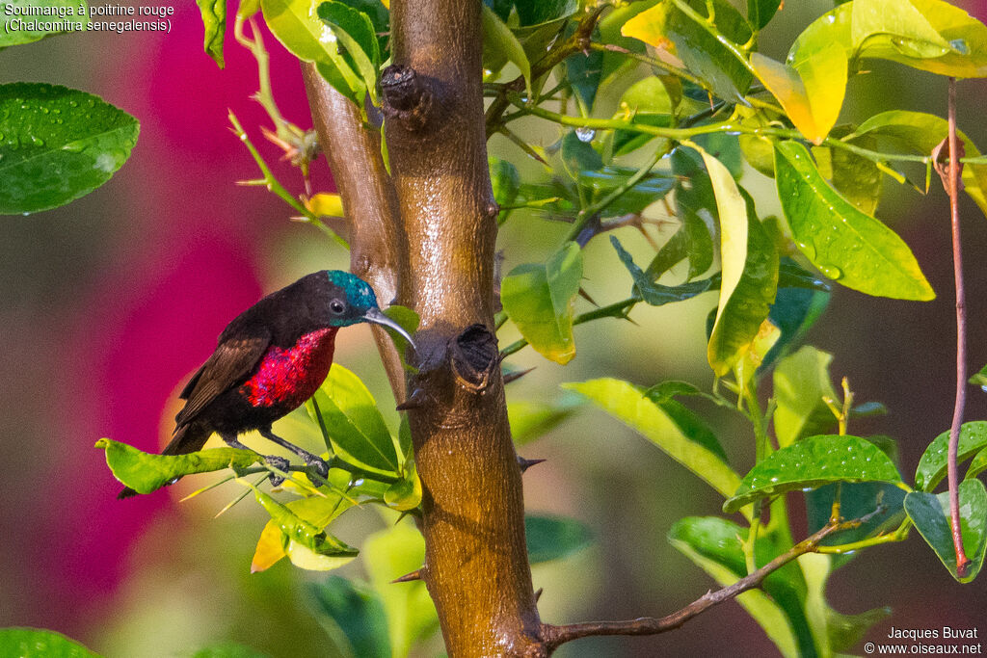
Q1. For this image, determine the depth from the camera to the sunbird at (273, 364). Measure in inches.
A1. 15.8 in.

